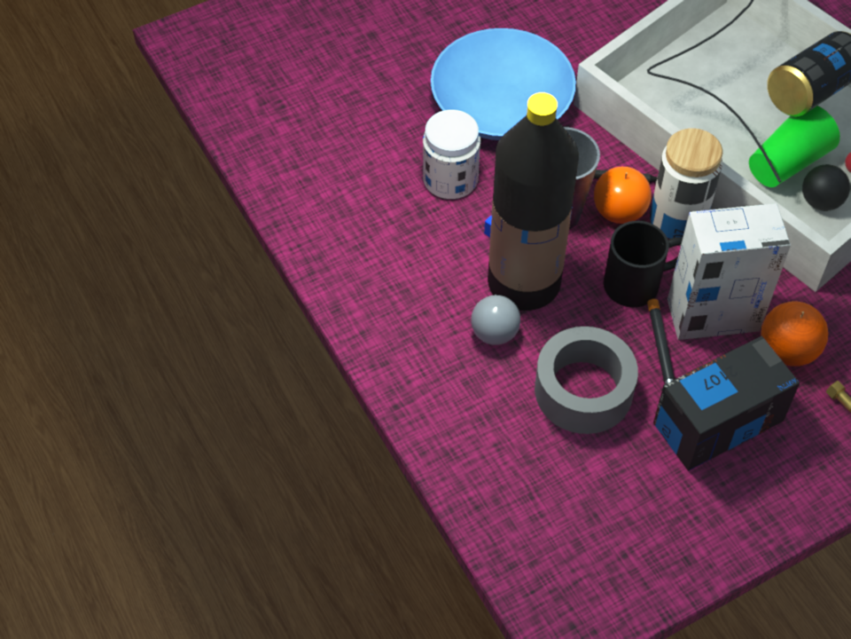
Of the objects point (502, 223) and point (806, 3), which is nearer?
point (502, 223)

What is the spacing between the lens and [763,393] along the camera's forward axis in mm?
1518

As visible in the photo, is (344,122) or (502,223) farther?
(344,122)

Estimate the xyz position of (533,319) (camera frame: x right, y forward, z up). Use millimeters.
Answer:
(126, 1672, 1)

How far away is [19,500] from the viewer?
2522 mm

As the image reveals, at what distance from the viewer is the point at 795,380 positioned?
1528mm

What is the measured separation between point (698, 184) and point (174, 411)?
1294 millimetres

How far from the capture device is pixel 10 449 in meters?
2.579

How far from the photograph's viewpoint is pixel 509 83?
6.134ft

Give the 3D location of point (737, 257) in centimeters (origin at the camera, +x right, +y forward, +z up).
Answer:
(33.4, 152.8, 6.6)

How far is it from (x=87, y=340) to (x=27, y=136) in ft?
1.774

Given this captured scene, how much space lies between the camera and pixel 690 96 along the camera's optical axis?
1860 mm

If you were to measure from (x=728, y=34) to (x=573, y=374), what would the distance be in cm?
58.3

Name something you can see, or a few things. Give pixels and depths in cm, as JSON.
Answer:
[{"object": "cup", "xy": [795, 145], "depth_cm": 173.5}, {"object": "jar", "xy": [451, 154], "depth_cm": 169.6}]

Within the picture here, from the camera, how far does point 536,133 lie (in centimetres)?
145.7

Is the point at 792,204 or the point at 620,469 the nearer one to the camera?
the point at 620,469

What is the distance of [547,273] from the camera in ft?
5.329

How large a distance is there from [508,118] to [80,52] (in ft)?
5.168
